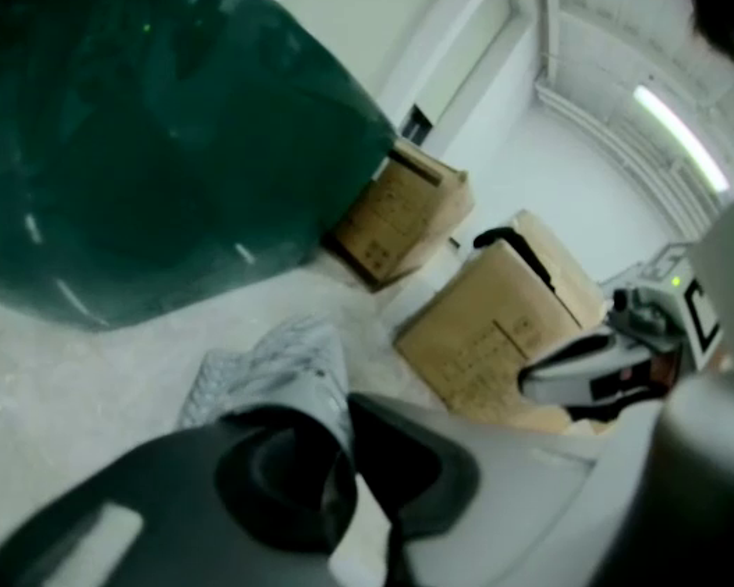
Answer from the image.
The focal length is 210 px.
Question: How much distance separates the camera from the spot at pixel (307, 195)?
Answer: 38.8 centimetres

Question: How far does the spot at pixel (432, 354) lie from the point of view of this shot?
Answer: 61.0 centimetres

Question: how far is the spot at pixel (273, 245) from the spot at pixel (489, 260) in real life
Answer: 51.1 centimetres

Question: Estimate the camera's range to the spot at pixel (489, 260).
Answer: 47.1 centimetres

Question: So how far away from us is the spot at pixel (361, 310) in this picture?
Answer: 72.4 centimetres

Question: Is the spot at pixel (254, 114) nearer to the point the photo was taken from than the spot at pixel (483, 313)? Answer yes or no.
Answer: yes

